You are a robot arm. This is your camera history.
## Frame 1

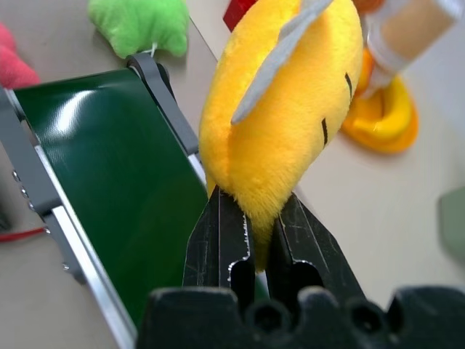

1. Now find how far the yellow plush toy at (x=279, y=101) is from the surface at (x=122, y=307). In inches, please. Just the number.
5.4
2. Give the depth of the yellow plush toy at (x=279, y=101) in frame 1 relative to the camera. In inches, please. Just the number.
3.1
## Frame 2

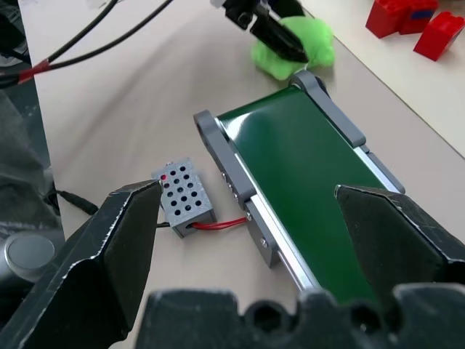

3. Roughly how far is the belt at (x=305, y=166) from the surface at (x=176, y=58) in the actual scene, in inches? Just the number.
10.0
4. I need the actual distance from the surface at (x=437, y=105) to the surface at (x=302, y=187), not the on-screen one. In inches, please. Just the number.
8.8
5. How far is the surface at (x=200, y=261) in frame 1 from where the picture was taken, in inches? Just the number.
2.4
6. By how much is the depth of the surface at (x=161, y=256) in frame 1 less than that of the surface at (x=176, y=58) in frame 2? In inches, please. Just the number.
8.3
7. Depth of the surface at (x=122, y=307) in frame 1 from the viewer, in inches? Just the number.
6.0
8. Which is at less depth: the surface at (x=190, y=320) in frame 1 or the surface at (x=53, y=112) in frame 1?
surface at (x=190, y=320) in frame 1
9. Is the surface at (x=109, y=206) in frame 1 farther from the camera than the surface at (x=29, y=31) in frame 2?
No.
